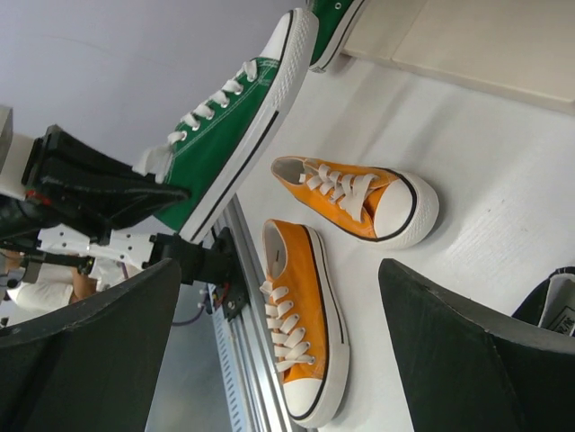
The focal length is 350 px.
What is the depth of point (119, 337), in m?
0.094
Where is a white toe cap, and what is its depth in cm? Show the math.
Position in the image: (396, 202)
Edge pixels: (379, 237), (405, 185)
Apparent span = √((405 − 379)² + (237 − 185)²) = 58 px
Physical span ≈ 5.7 cm
Depth = focal length × physical span / apparent span = 350 × 5.7 / 58 = 34.4 cm
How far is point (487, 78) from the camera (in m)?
0.321
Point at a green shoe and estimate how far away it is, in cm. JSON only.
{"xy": [216, 143], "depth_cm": 32.4}
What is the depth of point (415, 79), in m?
0.428
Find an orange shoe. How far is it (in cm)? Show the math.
Position in the image: (306, 324)
Edge pixels: (269, 329), (340, 314)
Apparent span = √((340 − 269)² + (329 − 314)²) = 73 px
Physical span ≈ 8.6 cm
Depth = focal length × physical span / apparent span = 350 × 8.6 / 73 = 41.2 cm
